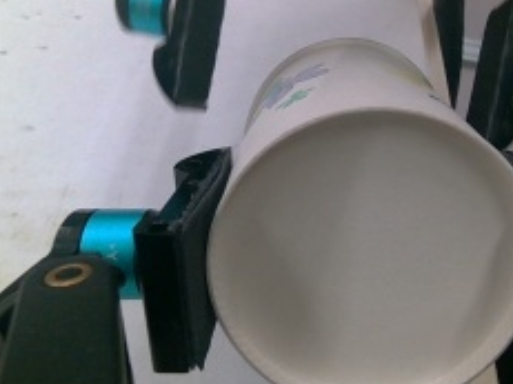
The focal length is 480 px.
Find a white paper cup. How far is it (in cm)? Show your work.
Pixel: (374, 243)
Opposite edges: (241, 352), (472, 131)
Span in pixels = sqrt((472 - 241)^2 + (352 - 131)^2) = 320 px
True span: about 5.2 cm
Distance from the camera = focal length * true span / span in pixels = 480 * 5.2 / 320 = 7.8 cm
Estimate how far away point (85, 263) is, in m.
0.070
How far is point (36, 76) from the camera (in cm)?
23.8
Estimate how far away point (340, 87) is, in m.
0.085
